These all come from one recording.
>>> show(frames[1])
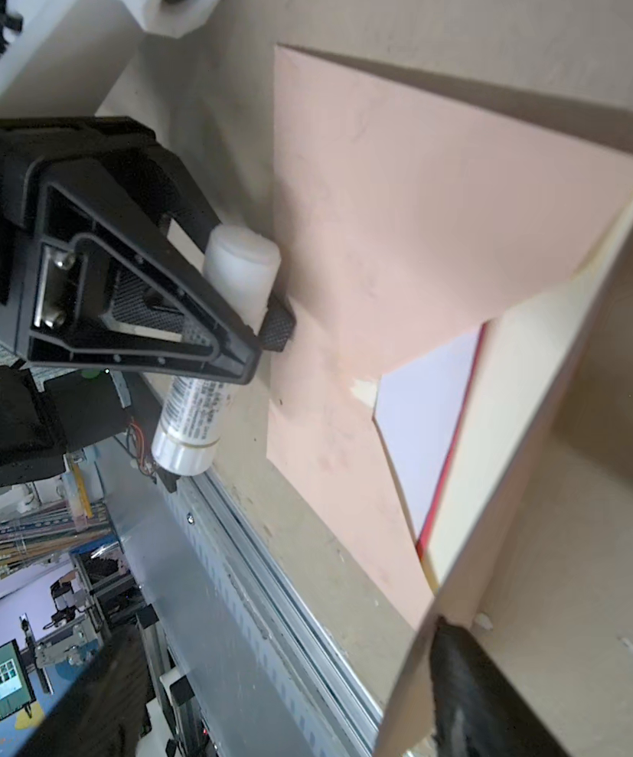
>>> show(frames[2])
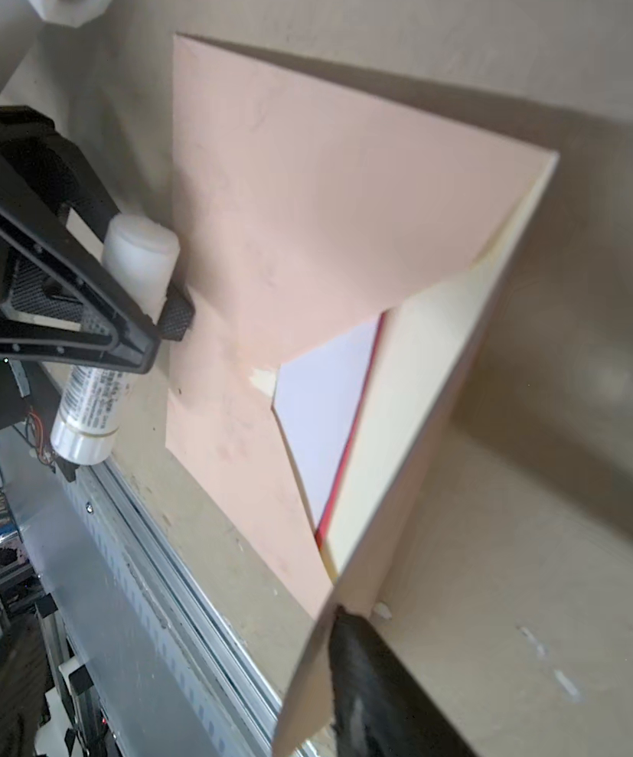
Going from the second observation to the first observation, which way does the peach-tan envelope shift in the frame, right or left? Right.
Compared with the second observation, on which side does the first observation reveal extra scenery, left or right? Left.
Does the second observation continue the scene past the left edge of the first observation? No.
